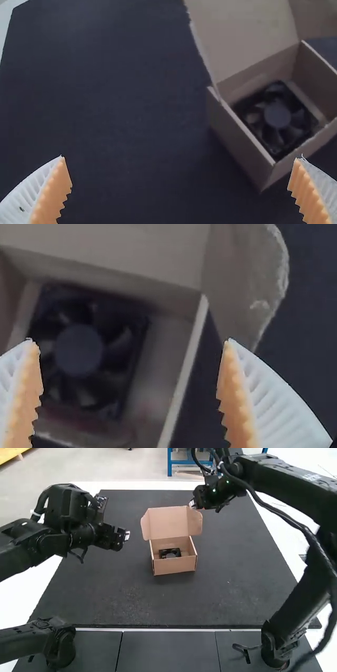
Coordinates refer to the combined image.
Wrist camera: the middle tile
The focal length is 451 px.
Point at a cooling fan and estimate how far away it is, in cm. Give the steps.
Location: (82, 352)
Edge pixels: (72, 409), (95, 294)
Size in the image = sqrt((95 - 72)^2 + (409 - 294)^2) = 117 px
Actual size: about 10.1 cm
Distance from the camera = focal length * actual size / size in the image = 451 * 10.1 / 117 = 38.9 cm
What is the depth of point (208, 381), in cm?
37.2
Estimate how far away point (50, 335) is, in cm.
37.7
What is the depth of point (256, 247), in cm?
20.4
